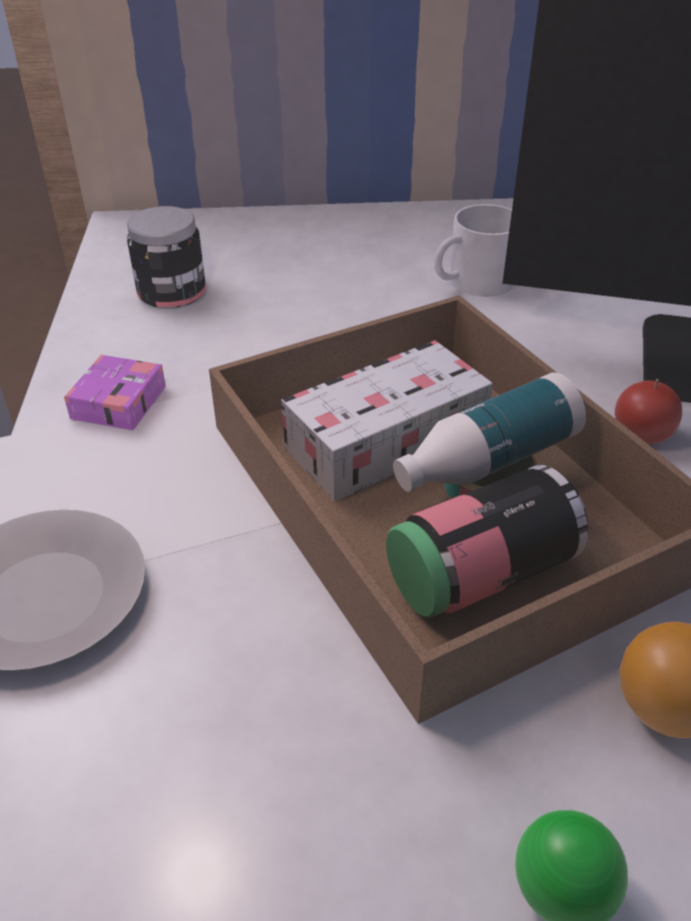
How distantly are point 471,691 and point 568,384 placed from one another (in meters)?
0.296

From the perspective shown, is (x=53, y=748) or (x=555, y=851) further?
(x=53, y=748)

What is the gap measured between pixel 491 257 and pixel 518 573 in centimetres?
51.5

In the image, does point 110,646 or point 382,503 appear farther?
point 382,503

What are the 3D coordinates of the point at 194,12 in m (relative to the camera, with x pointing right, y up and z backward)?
(-0.199, 0.592, -1.126)

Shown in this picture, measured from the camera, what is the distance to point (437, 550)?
65.5 centimetres

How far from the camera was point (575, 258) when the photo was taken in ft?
3.078

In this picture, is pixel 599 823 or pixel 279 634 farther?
pixel 279 634

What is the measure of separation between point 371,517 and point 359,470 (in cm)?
4.6

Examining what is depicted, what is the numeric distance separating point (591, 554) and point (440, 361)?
0.819 feet

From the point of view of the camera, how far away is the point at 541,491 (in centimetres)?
69.5

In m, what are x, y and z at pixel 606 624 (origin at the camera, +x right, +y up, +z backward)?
(0.212, -0.133, -0.690)

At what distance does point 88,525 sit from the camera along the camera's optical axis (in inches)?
30.20

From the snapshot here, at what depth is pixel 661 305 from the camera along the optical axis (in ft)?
3.551

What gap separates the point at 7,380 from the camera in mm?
2499

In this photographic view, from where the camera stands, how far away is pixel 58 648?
0.668 meters

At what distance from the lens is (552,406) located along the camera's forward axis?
0.761 m

